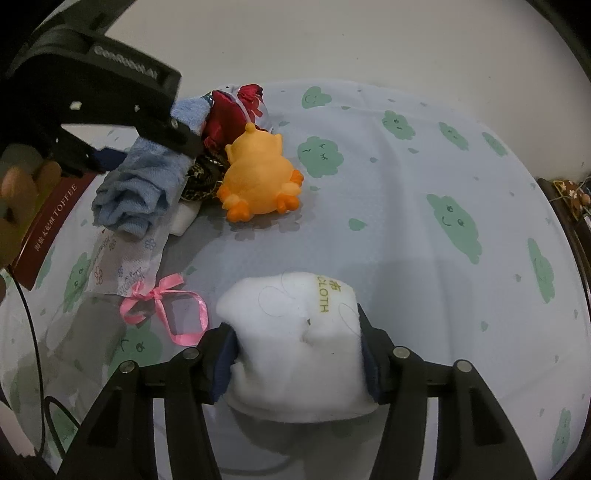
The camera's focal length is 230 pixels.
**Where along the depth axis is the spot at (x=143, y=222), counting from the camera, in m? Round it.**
Depth: 0.12 meters.

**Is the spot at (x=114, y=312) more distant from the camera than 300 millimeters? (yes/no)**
No

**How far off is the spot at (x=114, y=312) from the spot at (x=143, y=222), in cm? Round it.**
Around 8 centimeters, point to point.

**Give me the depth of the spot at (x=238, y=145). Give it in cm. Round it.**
I'd estimate 16 centimeters.

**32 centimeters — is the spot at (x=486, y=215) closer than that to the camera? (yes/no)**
Yes

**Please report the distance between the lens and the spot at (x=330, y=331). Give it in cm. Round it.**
The camera is 8 centimeters from the spot at (x=330, y=331).

